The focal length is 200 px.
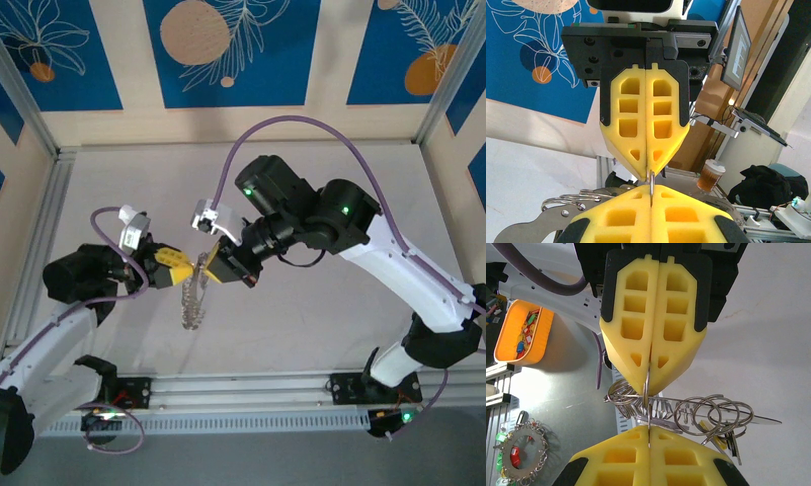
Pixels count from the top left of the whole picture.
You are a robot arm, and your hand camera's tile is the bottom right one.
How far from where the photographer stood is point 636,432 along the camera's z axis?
0.272ft

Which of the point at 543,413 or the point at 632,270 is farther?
the point at 543,413

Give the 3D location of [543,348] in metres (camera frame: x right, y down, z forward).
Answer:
(-0.338, -0.052, 0.642)

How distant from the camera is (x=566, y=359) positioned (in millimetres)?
615

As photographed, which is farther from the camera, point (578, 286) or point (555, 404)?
point (555, 404)

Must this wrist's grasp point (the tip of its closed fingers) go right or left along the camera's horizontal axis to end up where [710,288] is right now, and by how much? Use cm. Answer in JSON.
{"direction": "right", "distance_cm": 2.9}

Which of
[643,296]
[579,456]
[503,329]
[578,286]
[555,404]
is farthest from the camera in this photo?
[503,329]

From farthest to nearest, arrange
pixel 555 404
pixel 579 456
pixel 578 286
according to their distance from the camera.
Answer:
pixel 555 404, pixel 578 286, pixel 579 456

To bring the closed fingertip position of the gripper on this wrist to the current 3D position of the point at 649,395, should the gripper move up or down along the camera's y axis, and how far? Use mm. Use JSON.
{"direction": "up", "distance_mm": 19}

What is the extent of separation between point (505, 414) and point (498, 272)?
511 millimetres

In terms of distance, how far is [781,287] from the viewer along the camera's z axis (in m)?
0.46

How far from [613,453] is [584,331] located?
60.0 centimetres

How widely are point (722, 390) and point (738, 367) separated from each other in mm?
64

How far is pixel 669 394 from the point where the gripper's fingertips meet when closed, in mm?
381

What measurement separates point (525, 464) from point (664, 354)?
24.63 inches

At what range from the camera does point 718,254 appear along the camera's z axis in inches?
4.73

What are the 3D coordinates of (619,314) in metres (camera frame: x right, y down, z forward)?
(-0.013, -0.023, 0.092)

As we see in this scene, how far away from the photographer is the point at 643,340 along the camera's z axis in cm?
9.1

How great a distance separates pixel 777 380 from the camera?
404 mm

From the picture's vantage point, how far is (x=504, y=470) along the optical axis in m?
0.54

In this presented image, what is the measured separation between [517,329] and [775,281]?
81.1cm

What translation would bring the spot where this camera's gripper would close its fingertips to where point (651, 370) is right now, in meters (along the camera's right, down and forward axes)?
(0.000, -0.031, -0.004)

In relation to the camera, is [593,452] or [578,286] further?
[578,286]

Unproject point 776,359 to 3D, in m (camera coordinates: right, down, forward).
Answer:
(0.272, -0.010, 0.417)

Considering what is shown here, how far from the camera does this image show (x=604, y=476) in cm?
6.0

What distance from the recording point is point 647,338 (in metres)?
0.09
